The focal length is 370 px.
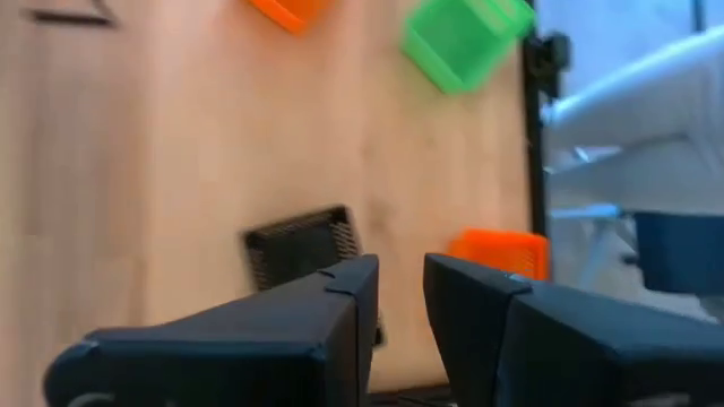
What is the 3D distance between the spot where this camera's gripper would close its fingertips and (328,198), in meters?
0.339

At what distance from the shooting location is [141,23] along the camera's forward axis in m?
0.398

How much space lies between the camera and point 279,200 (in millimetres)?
426

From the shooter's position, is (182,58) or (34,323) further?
(182,58)

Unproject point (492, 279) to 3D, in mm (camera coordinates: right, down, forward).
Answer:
(26, 15, 75)

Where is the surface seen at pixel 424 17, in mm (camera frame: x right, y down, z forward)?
(76, -242, 463)

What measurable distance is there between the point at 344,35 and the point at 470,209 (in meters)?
0.282

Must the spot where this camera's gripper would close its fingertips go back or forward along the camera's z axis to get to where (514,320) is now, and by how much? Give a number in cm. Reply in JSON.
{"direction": "back", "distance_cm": 4.8}

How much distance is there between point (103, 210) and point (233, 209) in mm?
127

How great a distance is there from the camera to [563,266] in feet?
4.580

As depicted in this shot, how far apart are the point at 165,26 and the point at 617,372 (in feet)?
1.621

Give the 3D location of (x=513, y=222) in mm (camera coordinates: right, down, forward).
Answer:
(211, 21, 520)

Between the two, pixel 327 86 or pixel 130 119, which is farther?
pixel 327 86

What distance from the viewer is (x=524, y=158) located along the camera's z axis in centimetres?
53.4

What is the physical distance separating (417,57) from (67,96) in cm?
38.9

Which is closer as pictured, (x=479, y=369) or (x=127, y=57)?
(x=479, y=369)

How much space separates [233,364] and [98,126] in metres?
0.444

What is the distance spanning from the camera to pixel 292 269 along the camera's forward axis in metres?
0.420

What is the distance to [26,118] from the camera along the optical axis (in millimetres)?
359

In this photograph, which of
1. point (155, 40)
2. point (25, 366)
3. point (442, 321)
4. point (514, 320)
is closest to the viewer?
point (514, 320)

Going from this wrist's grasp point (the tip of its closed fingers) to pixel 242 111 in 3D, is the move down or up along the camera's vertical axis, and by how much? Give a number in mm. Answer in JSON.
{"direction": "up", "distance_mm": 130}

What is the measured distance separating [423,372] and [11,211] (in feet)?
1.562

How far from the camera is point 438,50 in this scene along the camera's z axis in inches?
19.58

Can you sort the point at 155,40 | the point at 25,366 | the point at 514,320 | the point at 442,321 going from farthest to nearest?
1. the point at 155,40
2. the point at 25,366
3. the point at 442,321
4. the point at 514,320

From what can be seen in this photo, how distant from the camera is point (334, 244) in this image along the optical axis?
1.401ft

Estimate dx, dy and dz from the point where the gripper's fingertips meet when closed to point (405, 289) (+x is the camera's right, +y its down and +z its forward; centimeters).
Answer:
(4.2, 8.5, 35.3)

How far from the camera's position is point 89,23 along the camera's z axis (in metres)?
0.383
